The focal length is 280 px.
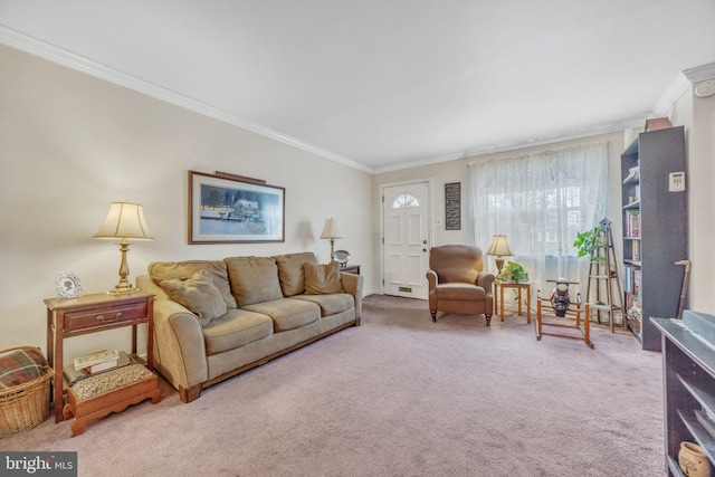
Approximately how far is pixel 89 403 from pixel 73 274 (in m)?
0.86

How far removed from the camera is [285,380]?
217 centimetres

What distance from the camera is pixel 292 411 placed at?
178 centimetres

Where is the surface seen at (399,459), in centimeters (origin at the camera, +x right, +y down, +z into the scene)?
(20, 108, 138)

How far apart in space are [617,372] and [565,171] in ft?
8.34

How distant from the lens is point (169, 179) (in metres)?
2.66

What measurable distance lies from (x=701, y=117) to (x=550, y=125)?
4.25 feet

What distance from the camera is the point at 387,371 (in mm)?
2287

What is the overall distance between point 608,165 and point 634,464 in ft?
11.3

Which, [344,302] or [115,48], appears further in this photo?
[344,302]

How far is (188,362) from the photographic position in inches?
73.9

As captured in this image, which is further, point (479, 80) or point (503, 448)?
point (479, 80)

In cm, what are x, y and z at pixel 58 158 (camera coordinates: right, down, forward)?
(-218, -59, 205)

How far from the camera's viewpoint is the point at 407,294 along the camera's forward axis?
5094mm

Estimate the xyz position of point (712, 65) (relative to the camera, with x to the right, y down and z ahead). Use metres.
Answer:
(2.81, -1.37, 2.24)

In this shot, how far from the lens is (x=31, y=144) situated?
1.96 meters

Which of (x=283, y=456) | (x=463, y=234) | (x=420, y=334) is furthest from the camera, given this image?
(x=463, y=234)

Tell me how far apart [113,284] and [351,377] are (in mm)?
2075

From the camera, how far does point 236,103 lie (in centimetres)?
285

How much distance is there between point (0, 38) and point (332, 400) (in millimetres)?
3203

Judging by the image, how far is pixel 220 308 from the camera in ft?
7.51

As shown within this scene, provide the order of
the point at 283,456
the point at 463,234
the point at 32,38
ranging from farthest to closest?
1. the point at 463,234
2. the point at 32,38
3. the point at 283,456

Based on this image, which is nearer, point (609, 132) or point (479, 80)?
point (479, 80)
